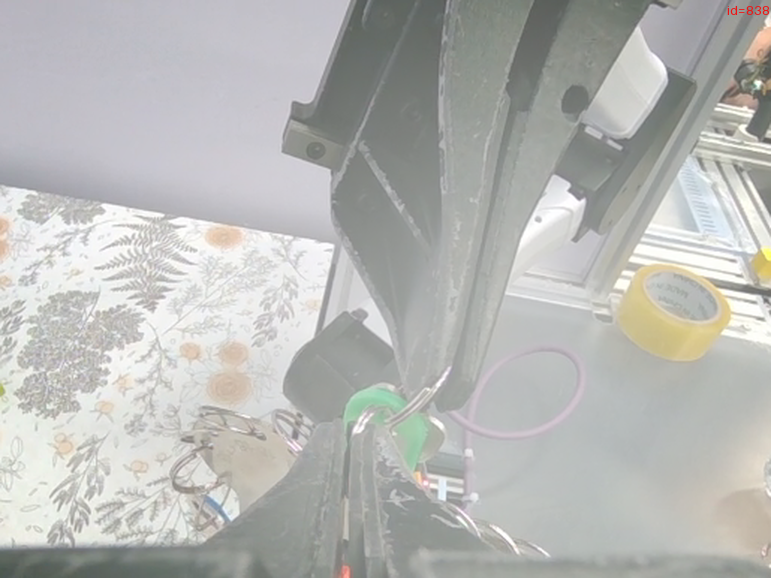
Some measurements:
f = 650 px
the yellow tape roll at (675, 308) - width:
10.1cm.
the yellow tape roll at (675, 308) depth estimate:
70.4cm.
